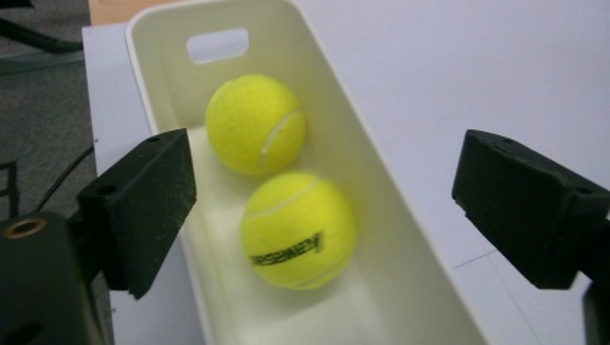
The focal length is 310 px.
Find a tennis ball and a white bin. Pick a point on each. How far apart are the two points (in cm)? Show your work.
Tennis ball: pixel (297, 220), depth ≈ 16.2 cm
White bin: pixel (390, 304), depth ≈ 17.6 cm
Gap in the image plane ≈ 7.2 cm
Depth gap = 17.6 − 16.2 = 1.4 cm
Total distance = √(gap in the image plane² + depth gap²) = √(7.2² + 1.4²) = 7.3 cm
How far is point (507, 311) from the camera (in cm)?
20.8
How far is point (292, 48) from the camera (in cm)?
19.7
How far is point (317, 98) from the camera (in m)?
0.186
